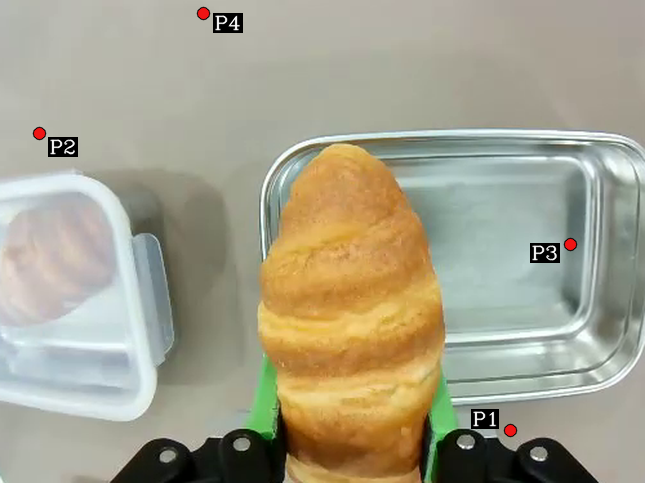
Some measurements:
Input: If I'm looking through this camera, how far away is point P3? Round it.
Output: Roughly 9 inches.
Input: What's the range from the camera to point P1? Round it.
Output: Roughly 11 inches.
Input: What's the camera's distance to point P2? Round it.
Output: Roughly 10 inches.
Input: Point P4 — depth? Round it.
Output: Roughly 9 inches.
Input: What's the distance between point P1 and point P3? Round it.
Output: Roughly 5 inches.
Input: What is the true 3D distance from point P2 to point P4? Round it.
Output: Roughly 5 inches.
